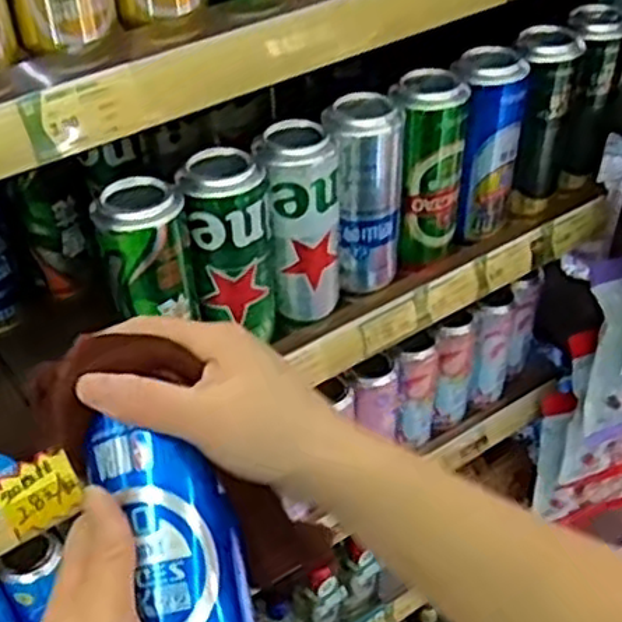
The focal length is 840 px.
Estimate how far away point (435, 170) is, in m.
0.688
